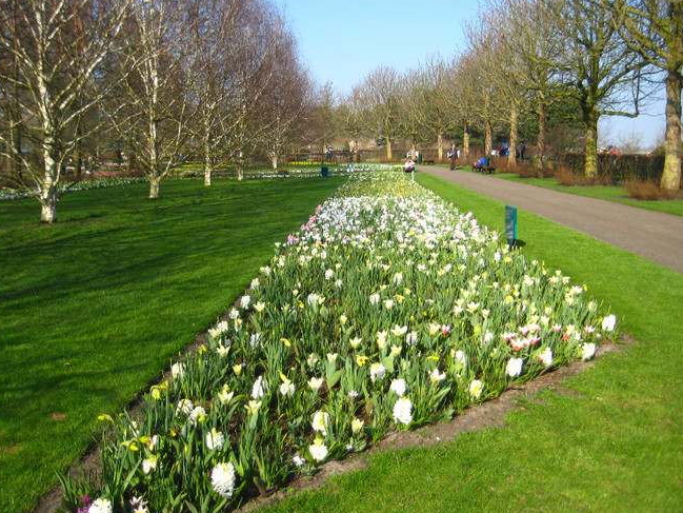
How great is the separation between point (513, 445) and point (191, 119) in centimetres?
1890

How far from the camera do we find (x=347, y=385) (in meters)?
3.29

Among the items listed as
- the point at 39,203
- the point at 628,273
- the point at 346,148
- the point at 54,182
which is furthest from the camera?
the point at 346,148

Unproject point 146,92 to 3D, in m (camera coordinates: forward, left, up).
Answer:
(15.71, 5.77, 4.86)

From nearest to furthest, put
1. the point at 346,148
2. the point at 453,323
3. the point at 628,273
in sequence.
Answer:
1. the point at 453,323
2. the point at 628,273
3. the point at 346,148

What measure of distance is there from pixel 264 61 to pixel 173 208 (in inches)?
498

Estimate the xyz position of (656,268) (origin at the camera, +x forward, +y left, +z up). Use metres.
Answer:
(7.41, -4.40, -0.16)

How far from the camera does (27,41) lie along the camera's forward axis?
10972mm

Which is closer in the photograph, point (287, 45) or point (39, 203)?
point (39, 203)

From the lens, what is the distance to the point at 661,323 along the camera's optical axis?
5.14m

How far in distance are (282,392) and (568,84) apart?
23293mm

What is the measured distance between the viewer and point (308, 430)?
321cm

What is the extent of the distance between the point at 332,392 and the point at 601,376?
2148 mm

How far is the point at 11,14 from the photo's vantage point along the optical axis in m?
9.24

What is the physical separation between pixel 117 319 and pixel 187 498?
10.8 feet

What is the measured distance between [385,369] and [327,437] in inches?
29.7

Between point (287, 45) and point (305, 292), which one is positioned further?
point (287, 45)

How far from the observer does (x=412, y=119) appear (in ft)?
188

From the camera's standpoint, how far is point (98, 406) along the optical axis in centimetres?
351

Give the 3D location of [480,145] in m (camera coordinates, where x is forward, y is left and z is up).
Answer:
(62.93, -16.46, 13.09)

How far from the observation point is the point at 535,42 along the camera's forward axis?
23.4 meters

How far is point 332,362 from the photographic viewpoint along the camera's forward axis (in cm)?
346

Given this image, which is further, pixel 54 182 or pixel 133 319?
pixel 54 182
